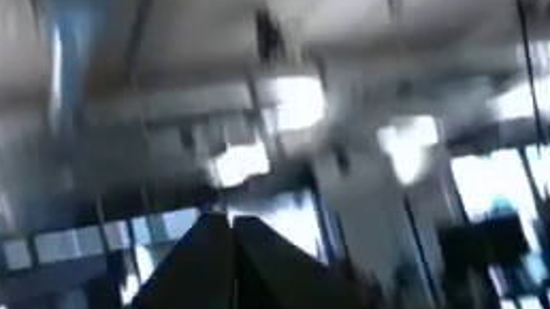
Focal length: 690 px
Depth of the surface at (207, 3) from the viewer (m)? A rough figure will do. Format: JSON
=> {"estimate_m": 2.63}
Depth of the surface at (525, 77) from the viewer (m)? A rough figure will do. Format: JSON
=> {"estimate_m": 3.92}
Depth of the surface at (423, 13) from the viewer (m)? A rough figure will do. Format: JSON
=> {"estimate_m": 3.16}
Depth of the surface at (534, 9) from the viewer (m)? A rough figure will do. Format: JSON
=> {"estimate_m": 3.33}
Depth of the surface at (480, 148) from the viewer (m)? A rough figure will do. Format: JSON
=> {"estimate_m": 4.19}
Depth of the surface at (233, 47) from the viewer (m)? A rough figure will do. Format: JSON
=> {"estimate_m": 3.00}
